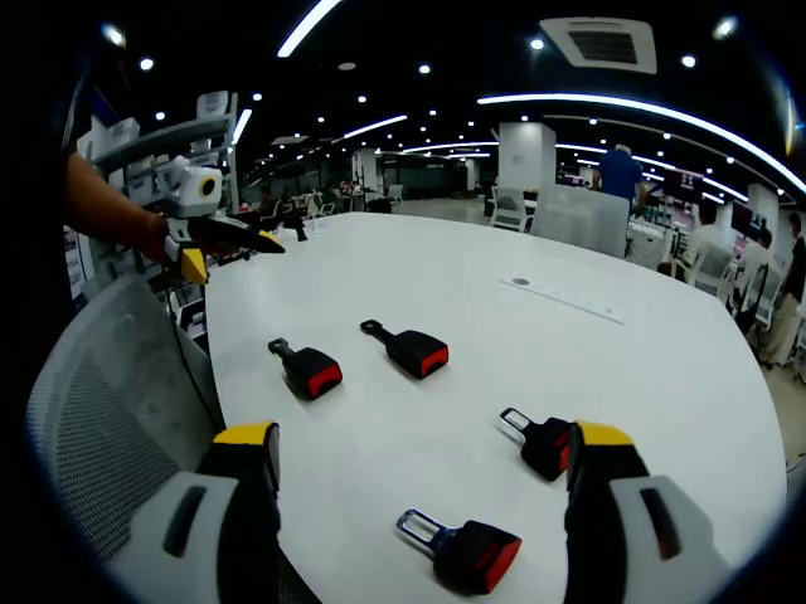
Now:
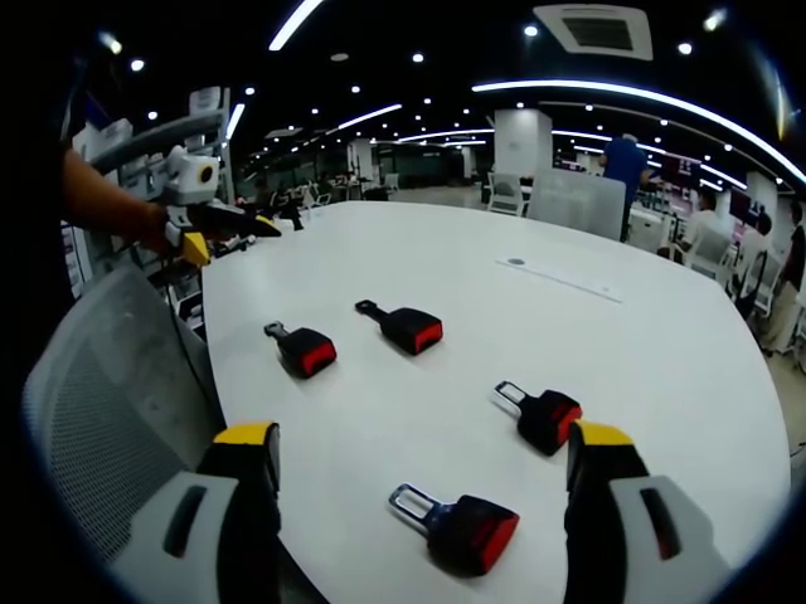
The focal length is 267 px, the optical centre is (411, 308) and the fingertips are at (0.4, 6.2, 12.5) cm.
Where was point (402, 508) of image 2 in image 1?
[409, 532]
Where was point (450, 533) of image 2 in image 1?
[455, 556]
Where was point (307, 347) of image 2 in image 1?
[314, 369]
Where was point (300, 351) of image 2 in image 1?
[306, 372]
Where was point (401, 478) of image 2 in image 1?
[408, 502]
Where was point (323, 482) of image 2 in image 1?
[329, 502]
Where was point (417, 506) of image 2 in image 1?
[424, 530]
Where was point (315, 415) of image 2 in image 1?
[321, 436]
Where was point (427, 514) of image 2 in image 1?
[433, 537]
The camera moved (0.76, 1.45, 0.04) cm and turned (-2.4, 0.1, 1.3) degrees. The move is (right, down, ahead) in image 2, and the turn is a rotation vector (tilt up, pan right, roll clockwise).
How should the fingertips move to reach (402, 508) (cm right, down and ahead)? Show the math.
Match in image 1: (409, 532)
Lens distortion: too large to triangulate
Estimated depth ≈ 14.5 cm
Right of the camera ≈ -0.6 cm
Down from the camera ≈ 13.8 cm
Offset = (right, down, depth) − fingertips = (-0.6, 13.8, 14.5) − (0.4, 6.2, 12.5) = (-1.0, 7.6, 2.0) cm
Between the fingers? no
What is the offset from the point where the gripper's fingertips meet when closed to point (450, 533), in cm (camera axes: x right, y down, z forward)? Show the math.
Match in image 1: (455, 556)
Lens distortion: too large to triangulate
Estimated depth ≈ 11.5 cm
Right of the camera ≈ 2.3 cm
Down from the camera ≈ 13.4 cm
Offset = (right, down, depth) − fingertips = (2.3, 13.4, 11.5) − (0.4, 6.2, 12.5) = (1.9, 7.2, -1.0) cm
Between the fingers? no
